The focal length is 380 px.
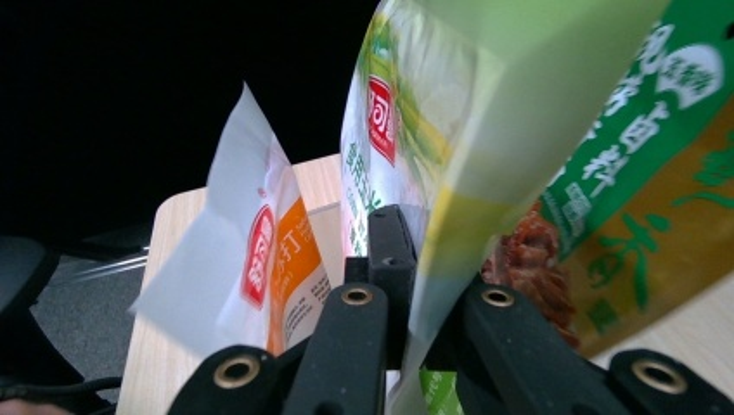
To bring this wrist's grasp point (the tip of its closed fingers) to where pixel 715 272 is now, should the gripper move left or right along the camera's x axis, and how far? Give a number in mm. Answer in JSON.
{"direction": "right", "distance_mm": 110}

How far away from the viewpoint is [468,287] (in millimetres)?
75

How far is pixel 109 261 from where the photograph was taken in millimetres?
1210

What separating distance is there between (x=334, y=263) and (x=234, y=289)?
181mm

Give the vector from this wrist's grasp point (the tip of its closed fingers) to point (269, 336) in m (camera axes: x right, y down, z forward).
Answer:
(-0.047, 0.042, 0.035)

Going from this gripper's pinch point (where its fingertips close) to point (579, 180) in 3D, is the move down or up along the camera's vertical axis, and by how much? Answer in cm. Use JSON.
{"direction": "up", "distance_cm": 2.4}

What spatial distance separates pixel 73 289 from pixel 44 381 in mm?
951

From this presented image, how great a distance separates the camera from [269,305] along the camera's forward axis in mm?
152

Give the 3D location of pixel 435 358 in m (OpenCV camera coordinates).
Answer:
(0.015, 0.032, 0.081)

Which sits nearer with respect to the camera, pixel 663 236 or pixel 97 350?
pixel 663 236

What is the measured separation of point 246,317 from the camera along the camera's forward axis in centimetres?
13.1

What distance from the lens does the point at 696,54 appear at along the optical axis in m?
0.150

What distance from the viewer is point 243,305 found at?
13.1 centimetres

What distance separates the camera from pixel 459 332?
7.5 centimetres

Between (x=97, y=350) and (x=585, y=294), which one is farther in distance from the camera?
(x=97, y=350)

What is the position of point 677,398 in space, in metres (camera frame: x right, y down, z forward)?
(0.041, 0.025, 0.050)

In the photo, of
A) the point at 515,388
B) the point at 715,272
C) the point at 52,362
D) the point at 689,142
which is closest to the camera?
the point at 515,388

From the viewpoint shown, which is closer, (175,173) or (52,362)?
(52,362)

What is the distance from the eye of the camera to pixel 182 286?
0.358 ft

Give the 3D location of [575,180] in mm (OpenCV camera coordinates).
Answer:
(122, -16, 217)

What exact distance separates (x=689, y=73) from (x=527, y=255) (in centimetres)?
12.3

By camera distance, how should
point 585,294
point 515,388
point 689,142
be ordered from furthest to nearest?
point 585,294
point 689,142
point 515,388

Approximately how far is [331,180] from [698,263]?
1.087 ft

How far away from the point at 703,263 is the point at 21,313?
0.436m

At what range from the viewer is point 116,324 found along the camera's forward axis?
1083mm

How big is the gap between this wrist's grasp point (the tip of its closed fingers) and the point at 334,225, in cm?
17.5
